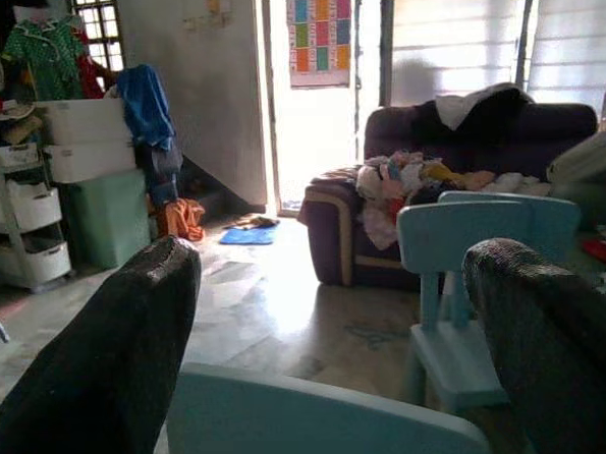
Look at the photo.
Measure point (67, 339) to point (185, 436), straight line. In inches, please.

20.4

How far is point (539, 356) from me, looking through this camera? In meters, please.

0.076

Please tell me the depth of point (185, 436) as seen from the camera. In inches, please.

20.0

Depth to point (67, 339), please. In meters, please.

0.062

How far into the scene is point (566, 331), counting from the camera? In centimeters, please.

6.7

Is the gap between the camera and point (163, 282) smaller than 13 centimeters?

Yes

